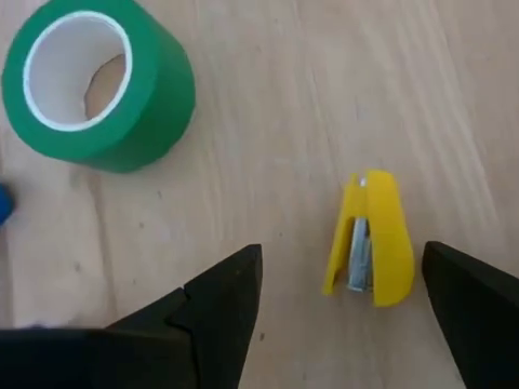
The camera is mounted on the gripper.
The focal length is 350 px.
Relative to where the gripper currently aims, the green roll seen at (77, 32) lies ninety-four millimetres to the left and sixty-seven millimetres up.
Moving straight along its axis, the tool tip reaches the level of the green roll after forty-two millimetres.
